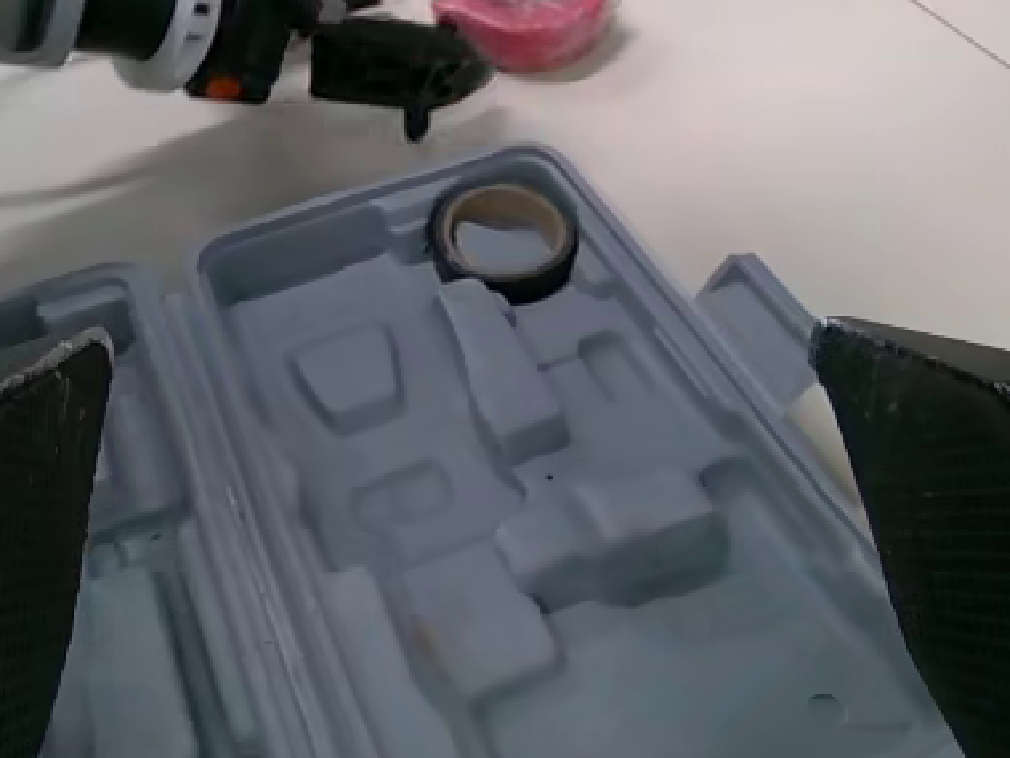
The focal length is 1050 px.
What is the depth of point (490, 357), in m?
0.27
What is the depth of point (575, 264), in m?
0.30
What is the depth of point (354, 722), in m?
0.20
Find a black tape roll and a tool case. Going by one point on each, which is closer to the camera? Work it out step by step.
Black tape roll: at (503, 206), depth ≈ 31.5 cm
Tool case: at (485, 607), depth ≈ 22.7 cm
Compare the depths: 22.7 < 31.5
Closer to the camera: tool case
